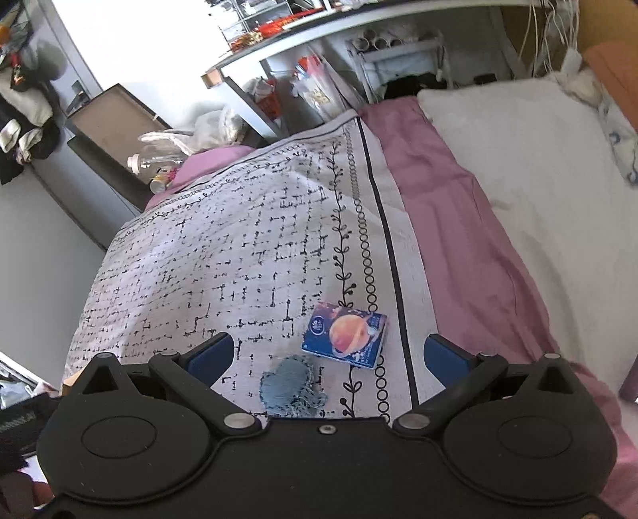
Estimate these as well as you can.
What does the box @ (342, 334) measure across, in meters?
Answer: Just about 0.051 meters.
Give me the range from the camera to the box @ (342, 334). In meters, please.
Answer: About 0.268 meters from the camera.
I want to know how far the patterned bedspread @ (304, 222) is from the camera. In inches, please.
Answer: Roughly 16.4 inches from the viewpoint.
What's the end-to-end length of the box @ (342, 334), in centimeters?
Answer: 7.1 centimeters or so.
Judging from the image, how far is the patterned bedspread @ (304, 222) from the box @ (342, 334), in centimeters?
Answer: Around 19.7 centimeters.
